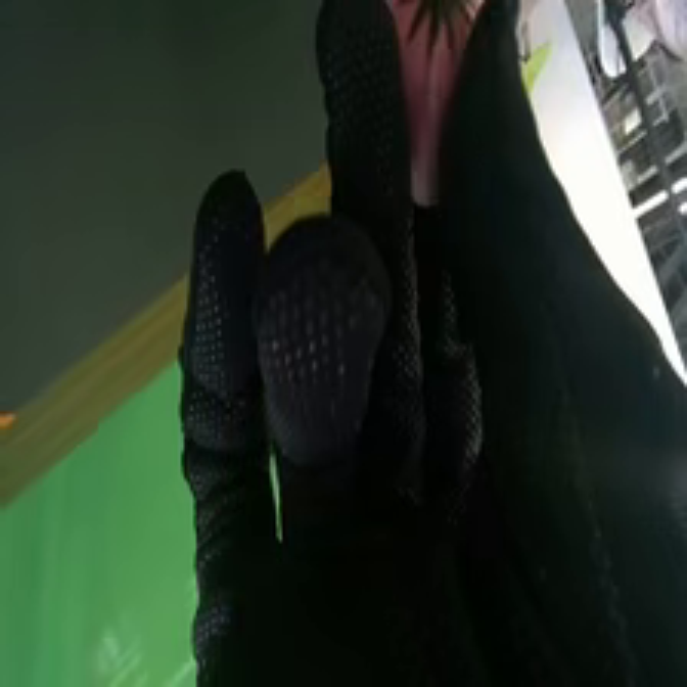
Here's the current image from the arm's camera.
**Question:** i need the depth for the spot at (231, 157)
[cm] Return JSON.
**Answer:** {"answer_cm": 20.5}

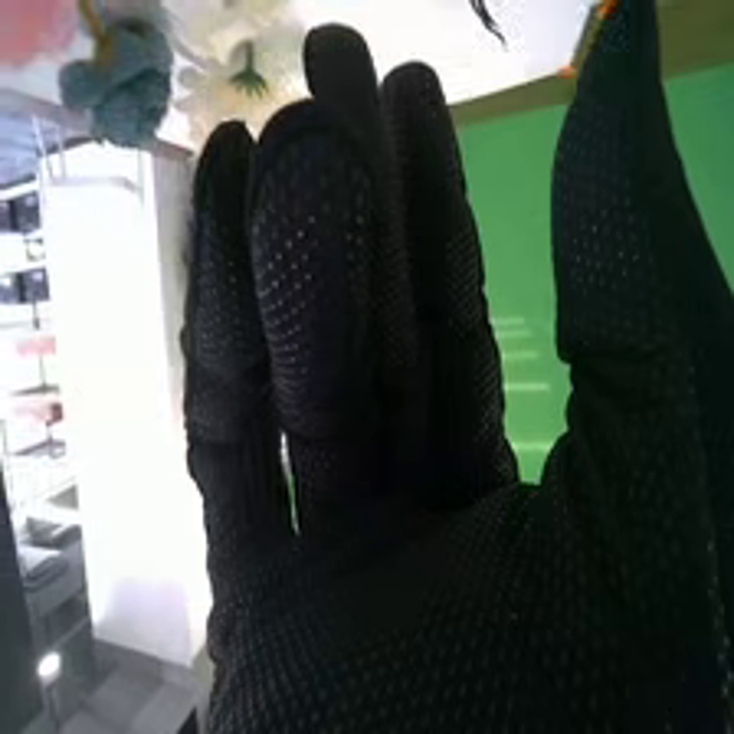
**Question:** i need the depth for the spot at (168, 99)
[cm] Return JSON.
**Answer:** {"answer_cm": 16.7}

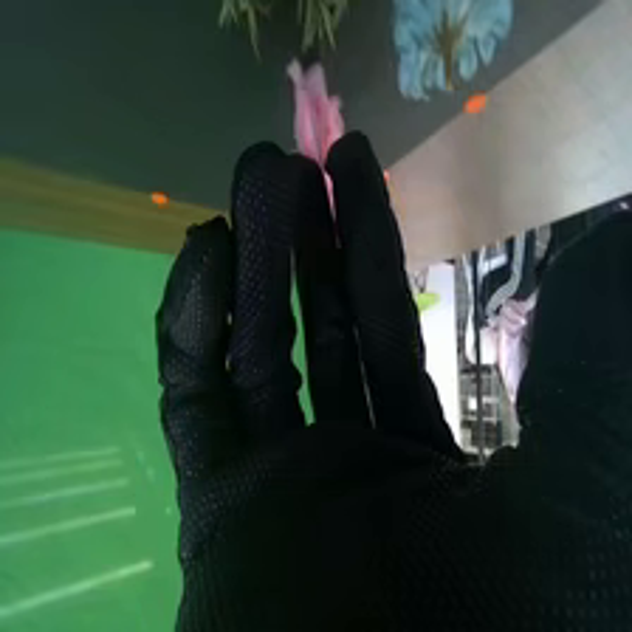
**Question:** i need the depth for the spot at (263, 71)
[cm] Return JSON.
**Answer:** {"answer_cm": 16.9}

